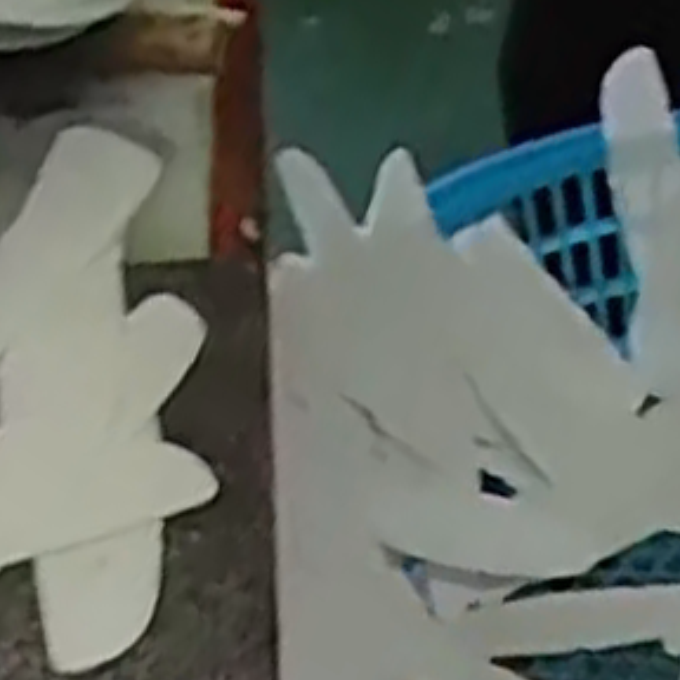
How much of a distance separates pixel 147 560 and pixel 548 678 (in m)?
0.373

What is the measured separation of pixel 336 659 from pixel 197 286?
0.238 metres

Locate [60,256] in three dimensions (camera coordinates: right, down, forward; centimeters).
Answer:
(-9.3, -2.8, 54.9)

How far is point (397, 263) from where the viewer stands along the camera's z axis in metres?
0.816

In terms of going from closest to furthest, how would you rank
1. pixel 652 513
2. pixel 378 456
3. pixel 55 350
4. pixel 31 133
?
1. pixel 55 350
2. pixel 31 133
3. pixel 378 456
4. pixel 652 513

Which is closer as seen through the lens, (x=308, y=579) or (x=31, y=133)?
(x=31, y=133)

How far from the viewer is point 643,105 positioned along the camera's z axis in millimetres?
850

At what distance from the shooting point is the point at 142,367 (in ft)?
1.626

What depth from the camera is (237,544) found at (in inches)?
17.68

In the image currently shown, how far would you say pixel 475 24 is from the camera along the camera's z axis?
6.900 feet

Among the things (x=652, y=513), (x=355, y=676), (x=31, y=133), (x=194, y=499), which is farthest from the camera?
(x=652, y=513)

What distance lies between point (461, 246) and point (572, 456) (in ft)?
0.397

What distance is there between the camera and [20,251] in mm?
556

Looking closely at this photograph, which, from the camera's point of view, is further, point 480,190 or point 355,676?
point 480,190

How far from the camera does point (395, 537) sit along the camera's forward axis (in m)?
0.774

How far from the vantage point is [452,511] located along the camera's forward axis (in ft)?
2.611

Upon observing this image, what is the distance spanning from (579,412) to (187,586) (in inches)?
17.87

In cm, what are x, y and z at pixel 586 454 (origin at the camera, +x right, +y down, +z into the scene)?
(12.5, 5.9, 85.3)

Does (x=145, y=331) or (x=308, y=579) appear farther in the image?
(x=308, y=579)

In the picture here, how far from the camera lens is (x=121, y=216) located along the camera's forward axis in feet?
1.856

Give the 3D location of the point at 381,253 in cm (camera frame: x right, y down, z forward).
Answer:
(2.0, -4.1, 81.0)
